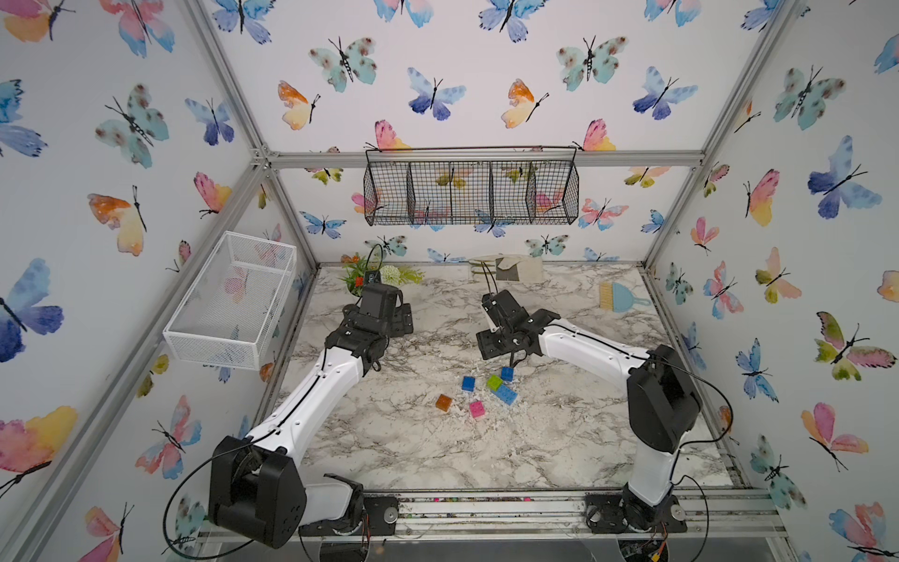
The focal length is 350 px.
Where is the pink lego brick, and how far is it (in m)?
(476, 408), 0.889 m
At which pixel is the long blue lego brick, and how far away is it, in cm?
(504, 393), 92.1 cm
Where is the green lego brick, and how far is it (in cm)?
(494, 382), 91.8 cm
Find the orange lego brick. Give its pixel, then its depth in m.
(444, 402), 0.900 m
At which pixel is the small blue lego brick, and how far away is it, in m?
(467, 383), 0.933 m
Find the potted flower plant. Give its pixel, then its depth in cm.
(356, 267), 98.3 cm
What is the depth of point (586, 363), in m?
0.57
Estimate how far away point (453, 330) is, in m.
1.06
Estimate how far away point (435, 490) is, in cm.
80.1
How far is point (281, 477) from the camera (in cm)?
39.6
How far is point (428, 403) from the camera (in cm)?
91.8
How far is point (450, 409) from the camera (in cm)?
90.9
